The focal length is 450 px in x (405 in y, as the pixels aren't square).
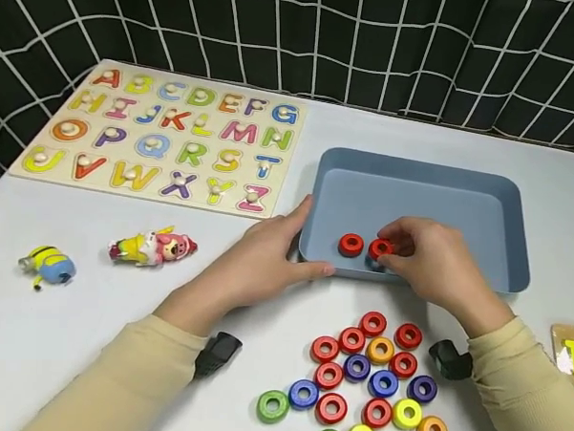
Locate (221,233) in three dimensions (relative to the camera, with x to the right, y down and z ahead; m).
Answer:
(-0.073, 0.022, 0.560)

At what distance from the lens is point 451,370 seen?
1.382 feet

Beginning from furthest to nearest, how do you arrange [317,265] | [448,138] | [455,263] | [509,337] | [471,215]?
1. [448,138]
2. [471,215]
3. [317,265]
4. [455,263]
5. [509,337]

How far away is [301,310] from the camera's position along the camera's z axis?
509mm

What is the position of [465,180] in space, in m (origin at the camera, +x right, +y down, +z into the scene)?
(0.241, -0.051, 0.585)

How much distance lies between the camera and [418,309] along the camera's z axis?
506mm

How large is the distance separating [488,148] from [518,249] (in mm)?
188

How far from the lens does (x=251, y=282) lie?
1.378ft

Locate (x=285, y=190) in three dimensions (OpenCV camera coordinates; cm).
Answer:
(-0.1, -3.6, 59.0)

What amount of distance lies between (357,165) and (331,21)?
0.208 m

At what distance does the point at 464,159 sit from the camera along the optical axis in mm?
605

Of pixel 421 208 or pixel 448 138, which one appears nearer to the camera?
pixel 421 208

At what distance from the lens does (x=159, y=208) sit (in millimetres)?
573

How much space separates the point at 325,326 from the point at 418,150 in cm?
29.5

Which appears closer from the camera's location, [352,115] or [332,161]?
[332,161]

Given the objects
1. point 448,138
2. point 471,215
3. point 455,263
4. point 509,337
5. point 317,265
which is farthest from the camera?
point 448,138

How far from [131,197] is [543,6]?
1.764ft

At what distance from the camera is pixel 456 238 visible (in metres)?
0.424

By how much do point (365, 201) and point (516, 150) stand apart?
0.875 feet

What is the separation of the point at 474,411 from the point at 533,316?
141 mm

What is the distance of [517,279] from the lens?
20.45 inches

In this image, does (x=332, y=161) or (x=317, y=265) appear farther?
(x=332, y=161)

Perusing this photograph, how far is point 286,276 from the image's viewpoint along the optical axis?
1.460 ft
